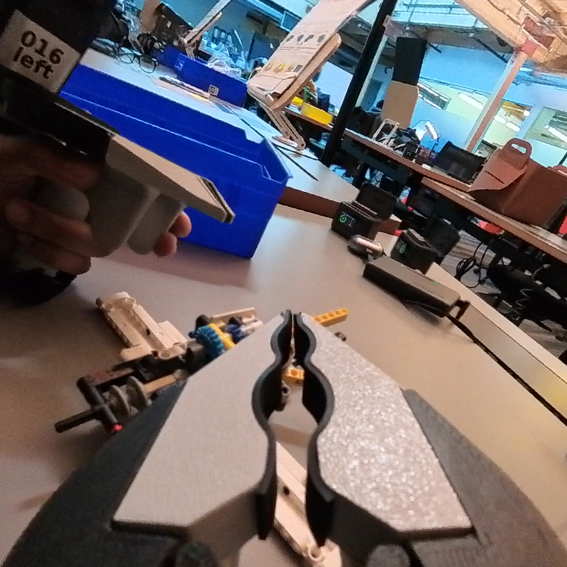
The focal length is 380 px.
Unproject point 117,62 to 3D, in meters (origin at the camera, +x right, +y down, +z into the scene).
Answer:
(-0.549, -0.704, 1.447)

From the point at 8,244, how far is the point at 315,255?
37.3cm

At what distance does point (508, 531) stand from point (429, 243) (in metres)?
0.655

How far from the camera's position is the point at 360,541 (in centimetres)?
6.2

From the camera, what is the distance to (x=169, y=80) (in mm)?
1541

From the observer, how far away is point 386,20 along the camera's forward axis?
1.495 metres

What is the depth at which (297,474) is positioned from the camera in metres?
0.197

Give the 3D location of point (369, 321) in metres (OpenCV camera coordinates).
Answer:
(0.098, 0.049, 0.426)

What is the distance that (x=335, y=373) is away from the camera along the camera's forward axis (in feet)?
0.318

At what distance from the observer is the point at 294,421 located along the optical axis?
9.63 inches

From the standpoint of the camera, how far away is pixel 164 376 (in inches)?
7.59

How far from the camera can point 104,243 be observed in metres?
0.225
